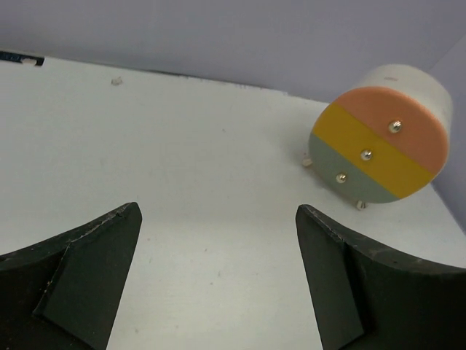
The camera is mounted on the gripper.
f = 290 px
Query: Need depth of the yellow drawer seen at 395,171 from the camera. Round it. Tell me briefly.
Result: The range from the camera to the yellow drawer seen at 395,171 is 53 cm.
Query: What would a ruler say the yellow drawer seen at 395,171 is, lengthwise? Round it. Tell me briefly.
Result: The longest side of the yellow drawer seen at 395,171 is approximately 22 cm.
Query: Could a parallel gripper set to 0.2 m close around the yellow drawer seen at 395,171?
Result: yes
